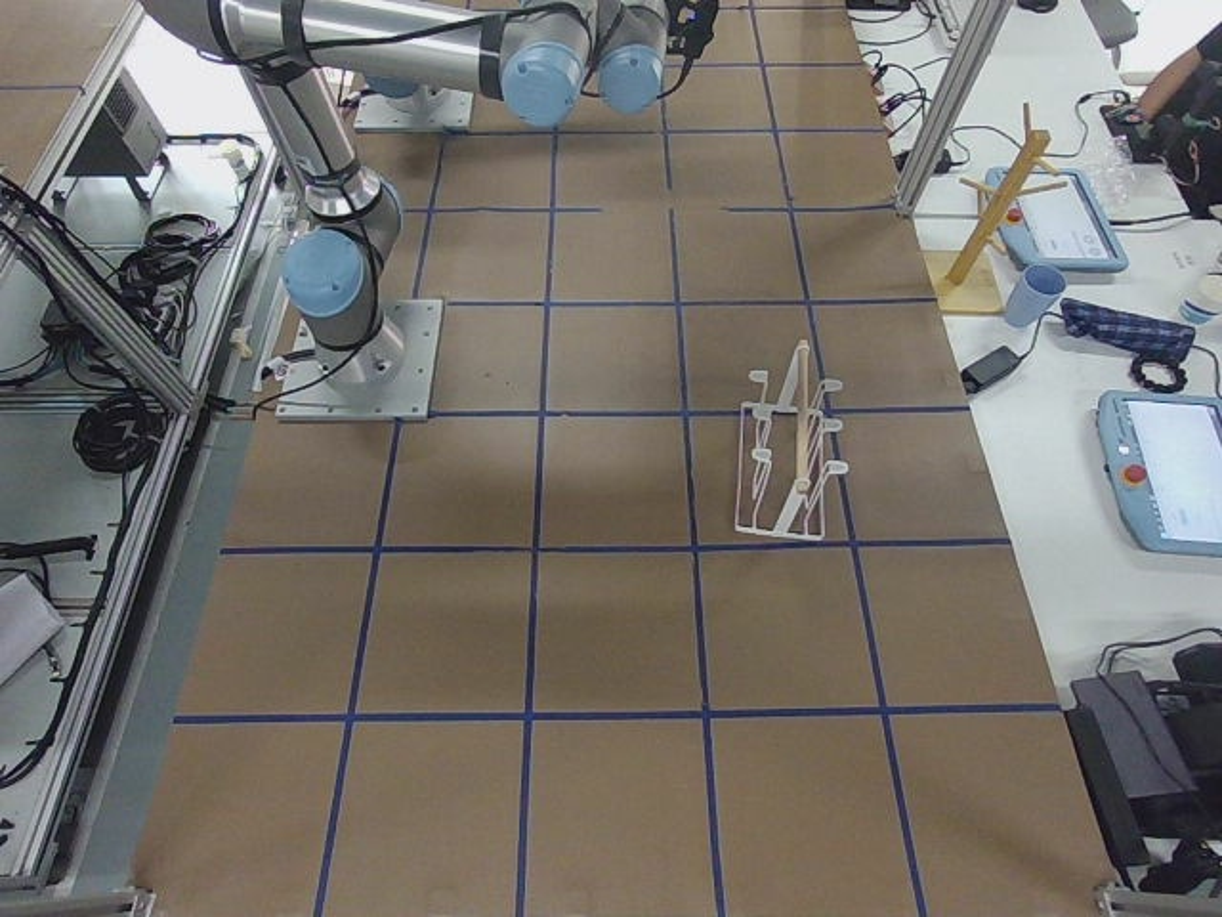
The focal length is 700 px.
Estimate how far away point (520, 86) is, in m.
0.692
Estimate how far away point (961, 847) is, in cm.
86.7
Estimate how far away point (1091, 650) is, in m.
1.056
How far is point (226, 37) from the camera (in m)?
0.699
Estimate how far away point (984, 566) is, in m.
1.042
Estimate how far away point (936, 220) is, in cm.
150.5
